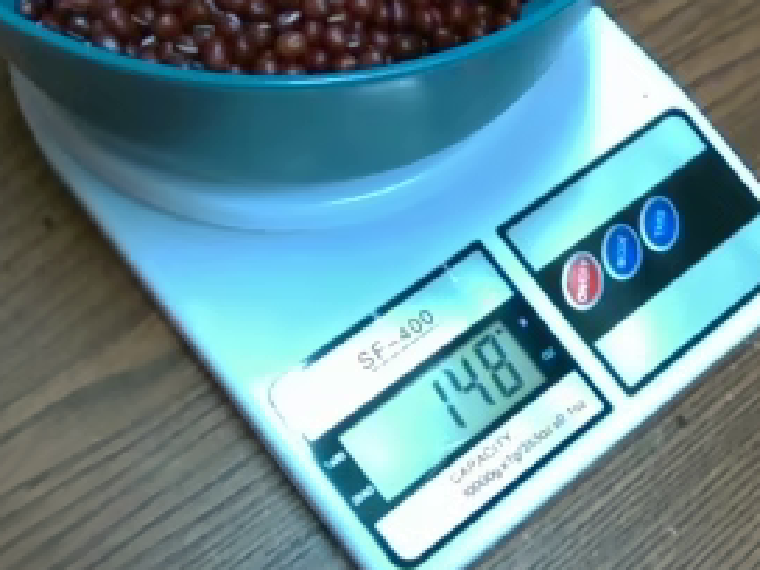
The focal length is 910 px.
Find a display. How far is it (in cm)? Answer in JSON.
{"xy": [473, 386], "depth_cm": 22.6}
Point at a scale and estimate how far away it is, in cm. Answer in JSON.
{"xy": [448, 317], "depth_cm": 22.9}
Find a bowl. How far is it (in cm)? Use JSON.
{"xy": [241, 129], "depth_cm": 16.9}
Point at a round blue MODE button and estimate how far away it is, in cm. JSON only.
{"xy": [658, 210], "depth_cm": 24.6}
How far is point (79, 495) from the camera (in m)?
0.226
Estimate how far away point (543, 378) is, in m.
0.230
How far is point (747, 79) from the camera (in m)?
0.287
